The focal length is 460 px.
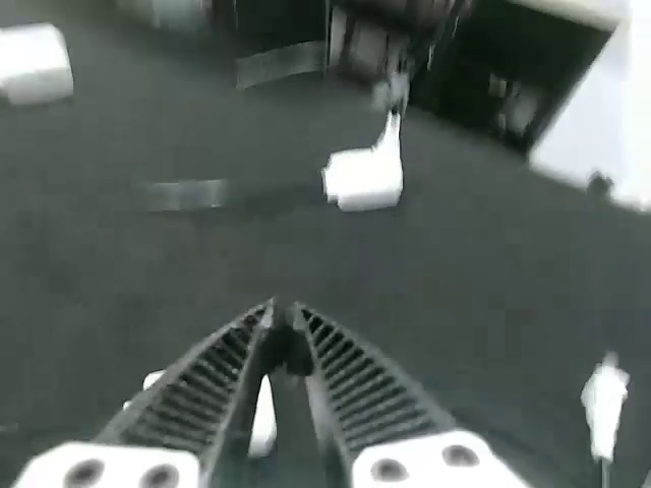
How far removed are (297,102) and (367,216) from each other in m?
0.14

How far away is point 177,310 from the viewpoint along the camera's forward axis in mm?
234

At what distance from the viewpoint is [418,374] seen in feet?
0.79

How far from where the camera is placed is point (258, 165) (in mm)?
325

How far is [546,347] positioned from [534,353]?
10 millimetres

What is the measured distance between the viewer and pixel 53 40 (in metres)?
0.39

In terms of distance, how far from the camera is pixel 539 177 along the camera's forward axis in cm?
38.6

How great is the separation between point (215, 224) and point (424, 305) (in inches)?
5.27

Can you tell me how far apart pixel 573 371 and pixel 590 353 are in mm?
21

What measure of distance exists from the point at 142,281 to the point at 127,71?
21.4cm

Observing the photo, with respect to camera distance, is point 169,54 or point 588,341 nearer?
point 588,341

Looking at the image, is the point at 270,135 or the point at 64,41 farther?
the point at 64,41

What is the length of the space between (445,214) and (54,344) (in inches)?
9.81

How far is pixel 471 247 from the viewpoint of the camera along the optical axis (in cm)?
31.0

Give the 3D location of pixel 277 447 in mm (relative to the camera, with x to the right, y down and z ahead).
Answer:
(-18, 91, 200)

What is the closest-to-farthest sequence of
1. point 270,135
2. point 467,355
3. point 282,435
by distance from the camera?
point 282,435, point 467,355, point 270,135

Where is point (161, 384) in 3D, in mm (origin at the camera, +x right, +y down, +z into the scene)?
(-31, 29, 92)

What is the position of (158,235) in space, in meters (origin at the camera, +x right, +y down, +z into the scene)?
(-0.093, -0.001, 0.265)

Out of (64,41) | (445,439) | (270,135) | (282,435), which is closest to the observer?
(445,439)

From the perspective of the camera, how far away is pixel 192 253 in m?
0.26

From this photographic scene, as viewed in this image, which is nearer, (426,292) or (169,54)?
(426,292)

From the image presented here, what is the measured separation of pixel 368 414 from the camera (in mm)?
87

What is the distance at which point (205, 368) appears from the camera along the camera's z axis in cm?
9.8
